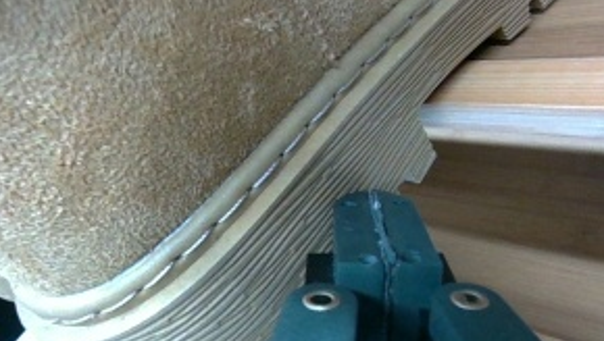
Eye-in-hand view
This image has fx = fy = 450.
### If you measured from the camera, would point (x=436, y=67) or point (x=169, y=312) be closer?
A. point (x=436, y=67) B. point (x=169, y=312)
B

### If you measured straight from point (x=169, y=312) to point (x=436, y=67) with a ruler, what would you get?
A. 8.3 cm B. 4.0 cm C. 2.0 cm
A

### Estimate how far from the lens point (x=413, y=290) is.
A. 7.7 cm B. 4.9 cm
A

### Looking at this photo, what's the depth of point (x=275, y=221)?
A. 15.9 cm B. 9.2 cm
B

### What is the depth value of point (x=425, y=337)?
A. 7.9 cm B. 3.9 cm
A

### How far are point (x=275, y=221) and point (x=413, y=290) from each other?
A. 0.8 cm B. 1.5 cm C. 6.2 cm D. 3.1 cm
D

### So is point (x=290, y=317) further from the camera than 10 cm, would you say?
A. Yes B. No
B

